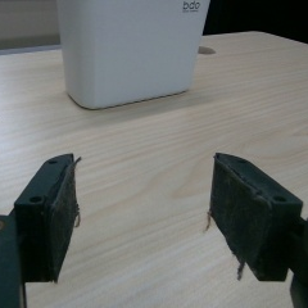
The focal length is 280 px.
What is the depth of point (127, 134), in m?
0.25
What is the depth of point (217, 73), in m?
0.40
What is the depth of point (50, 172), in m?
0.09
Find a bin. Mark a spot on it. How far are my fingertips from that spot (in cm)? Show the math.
Where the fingertips would meet: at (145, 172), depth ~ 11.4 cm
Bin: at (128, 48), depth ~ 25.9 cm
Ahead = object depth - fingertip depth = 25.9 - 11.4 = 14.5 cm
Right of the fingertips ~ -0.3 cm
Down from the fingertips ~ -10.6 cm
Straight-line distance = sqrt(ahead**2 + right**2 + down**2) = sqrt(14.5**2 + (-0.3)**2 + (-10.6)**2) = 18.0 cm
